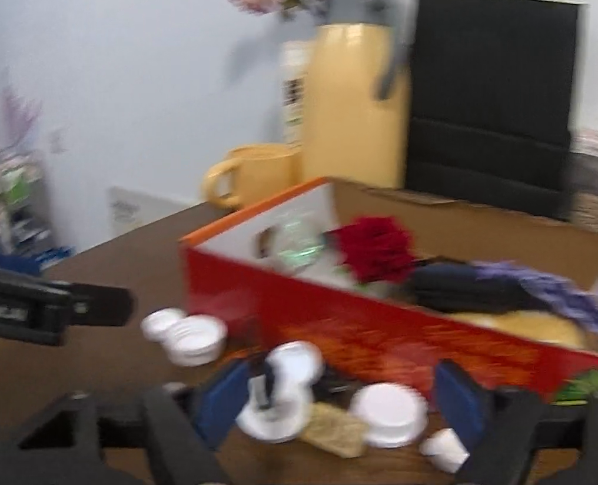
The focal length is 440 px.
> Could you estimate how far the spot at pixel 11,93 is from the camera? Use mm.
1637
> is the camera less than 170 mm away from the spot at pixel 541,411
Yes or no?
yes
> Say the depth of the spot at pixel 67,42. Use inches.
49.8
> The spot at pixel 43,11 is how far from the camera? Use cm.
132.1
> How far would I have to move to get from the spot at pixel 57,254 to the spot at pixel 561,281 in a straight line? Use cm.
178.0
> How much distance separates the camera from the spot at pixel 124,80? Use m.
1.137
